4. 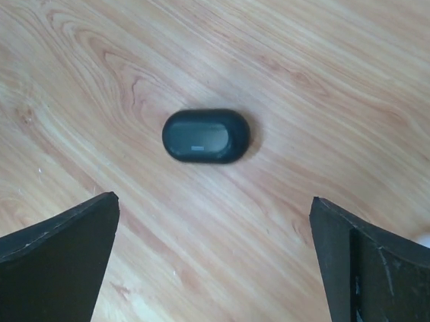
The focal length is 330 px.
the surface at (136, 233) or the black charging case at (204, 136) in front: the black charging case at (204, 136)
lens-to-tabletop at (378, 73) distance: 20 centimetres
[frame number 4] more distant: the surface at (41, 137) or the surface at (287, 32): the surface at (41, 137)
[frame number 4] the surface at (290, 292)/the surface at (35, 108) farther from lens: the surface at (35, 108)
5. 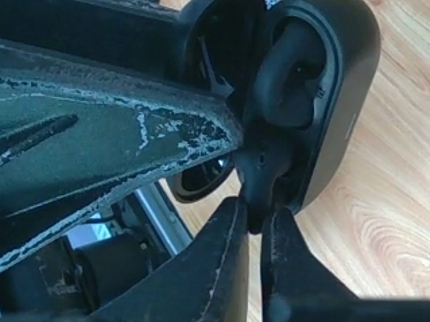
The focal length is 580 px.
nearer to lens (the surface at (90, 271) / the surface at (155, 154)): the surface at (155, 154)
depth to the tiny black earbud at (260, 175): 14 centimetres
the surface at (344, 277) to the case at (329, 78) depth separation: 23 centimetres
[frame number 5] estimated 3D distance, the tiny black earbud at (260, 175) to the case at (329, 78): 3 centimetres
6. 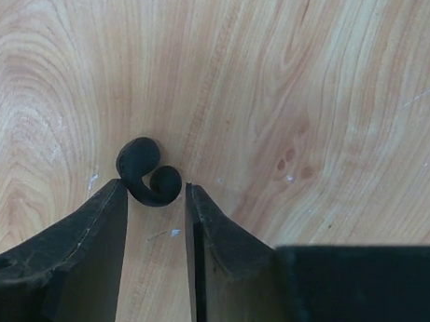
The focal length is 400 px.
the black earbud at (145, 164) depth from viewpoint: 15 centimetres
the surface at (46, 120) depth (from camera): 14 centimetres
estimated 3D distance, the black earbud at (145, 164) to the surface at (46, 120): 4 centimetres
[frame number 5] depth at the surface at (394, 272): 32 centimetres
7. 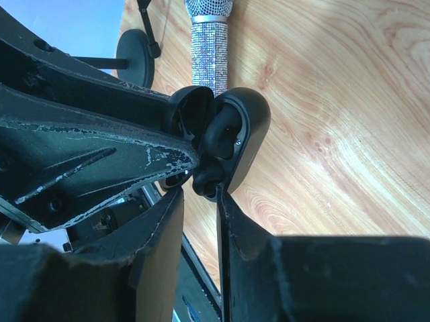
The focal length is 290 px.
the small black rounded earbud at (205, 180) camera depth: 14 centimetres
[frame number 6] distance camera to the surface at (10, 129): 14 centimetres
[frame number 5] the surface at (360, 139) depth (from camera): 32 centimetres
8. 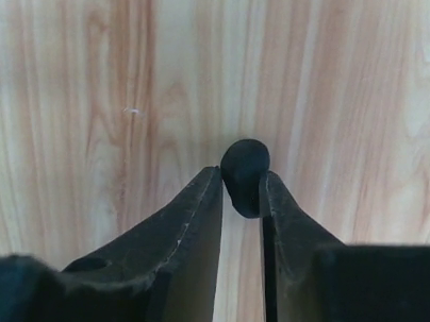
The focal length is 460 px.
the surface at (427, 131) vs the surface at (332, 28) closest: the surface at (332, 28)
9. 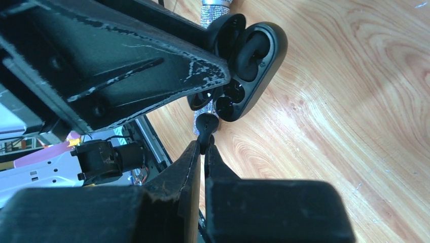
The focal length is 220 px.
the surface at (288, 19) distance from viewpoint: 26 centimetres
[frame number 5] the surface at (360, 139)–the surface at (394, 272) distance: 8 centimetres
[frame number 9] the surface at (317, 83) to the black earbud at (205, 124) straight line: 16 centimetres
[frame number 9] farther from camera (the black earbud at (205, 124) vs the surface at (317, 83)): the surface at (317, 83)
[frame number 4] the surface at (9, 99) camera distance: 34 centimetres
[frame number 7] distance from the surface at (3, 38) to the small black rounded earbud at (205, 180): 11 centimetres
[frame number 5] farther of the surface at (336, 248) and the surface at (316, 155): the surface at (336, 248)
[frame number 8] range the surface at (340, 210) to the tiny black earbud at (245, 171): 5 centimetres
